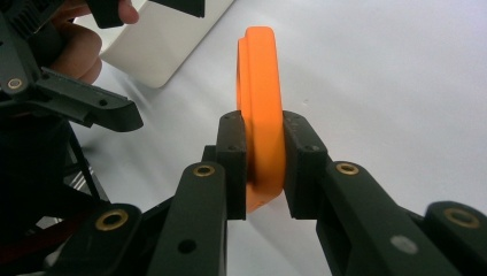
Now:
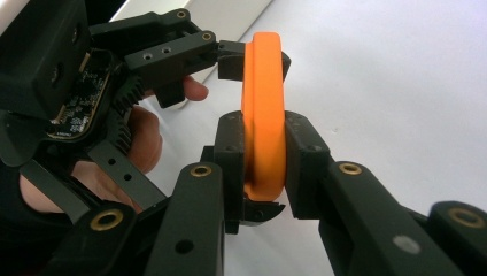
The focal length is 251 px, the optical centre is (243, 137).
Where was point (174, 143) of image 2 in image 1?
[156, 121]
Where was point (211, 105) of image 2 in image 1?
[193, 84]
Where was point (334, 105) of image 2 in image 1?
[307, 79]
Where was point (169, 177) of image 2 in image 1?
[152, 154]
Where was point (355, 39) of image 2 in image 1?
[328, 17]
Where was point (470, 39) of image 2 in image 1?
[430, 14]
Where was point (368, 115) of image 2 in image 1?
[337, 87]
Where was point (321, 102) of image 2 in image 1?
[294, 77]
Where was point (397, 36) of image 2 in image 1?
[366, 13]
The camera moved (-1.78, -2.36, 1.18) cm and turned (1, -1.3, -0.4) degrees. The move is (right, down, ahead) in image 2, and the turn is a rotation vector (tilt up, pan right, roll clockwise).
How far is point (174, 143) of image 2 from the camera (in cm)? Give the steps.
In image 1: (156, 121)
Lens distortion: small
Without the rotation = (156, 121) rotated by (-1, 1.3, 0.4) degrees = (163, 125)
Disparity in y = 125 - 143 = -18 px
Pixels from centre = 125 - 137 = -12 px
Depth = (focal length × move down - pixels from centre × move ahead) / disparity = (251 × (-2.36) - (-12) × 1.18) / (-18) = (-592.36 - (-14.16)) / (-18) = -578.2 / (-18) = 32.1 cm
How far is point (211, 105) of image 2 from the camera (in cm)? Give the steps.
In image 1: (193, 84)
Lens distortion: small
Without the rotation = (193, 84) rotated by (-1, 1.3, 0.4) degrees = (199, 88)
Disparity in y = 88 - 105 = -17 px
Pixels from centre = 88 - 137 = -49 px
Depth = (focal length × move down - pixels from centre × move ahead) / disparity = (251 × (-2.36) - (-49) × 1.18) / (-17) = (-592.36 - (-57.82)) / (-17) = -534.54 / (-17) = 31.4 cm
